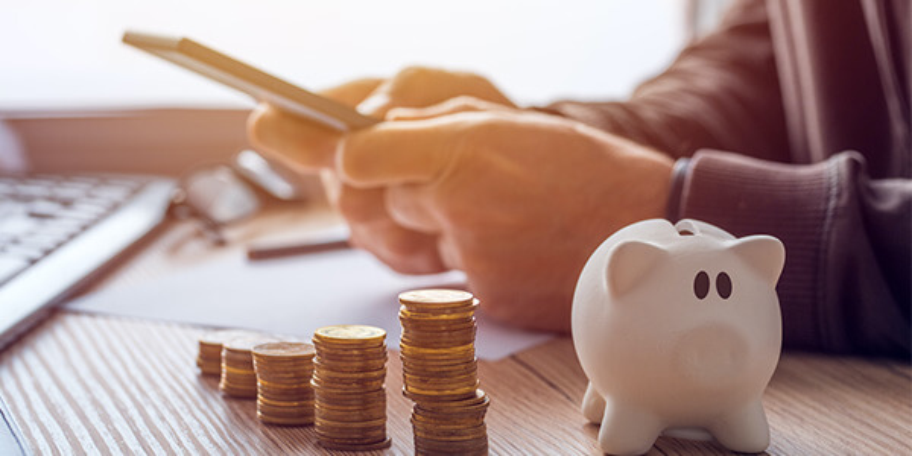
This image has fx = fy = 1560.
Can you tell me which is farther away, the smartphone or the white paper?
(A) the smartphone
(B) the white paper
B
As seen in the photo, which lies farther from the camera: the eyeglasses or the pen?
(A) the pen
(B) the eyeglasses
B
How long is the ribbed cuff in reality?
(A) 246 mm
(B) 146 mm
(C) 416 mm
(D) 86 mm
D
